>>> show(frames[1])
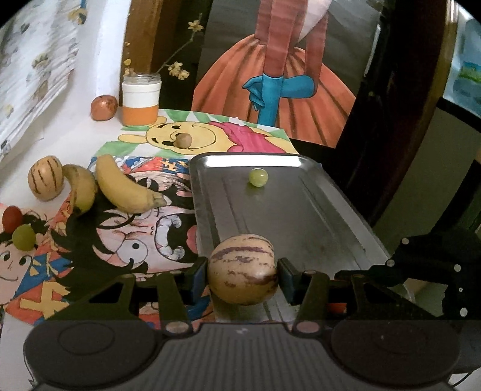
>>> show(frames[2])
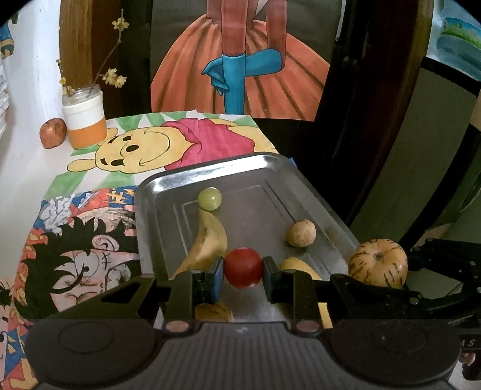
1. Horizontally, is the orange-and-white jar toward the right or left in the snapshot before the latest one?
left
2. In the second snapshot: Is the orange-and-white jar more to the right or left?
left
